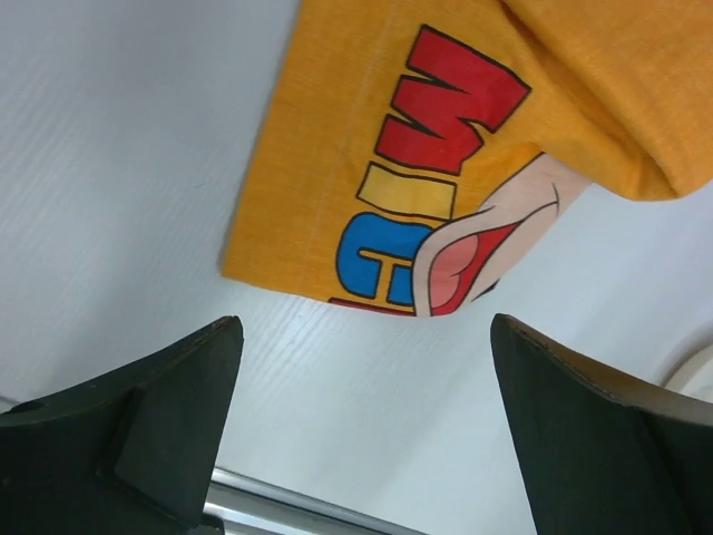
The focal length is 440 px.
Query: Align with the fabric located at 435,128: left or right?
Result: right
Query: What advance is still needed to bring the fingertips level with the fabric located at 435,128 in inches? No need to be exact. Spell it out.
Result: six inches
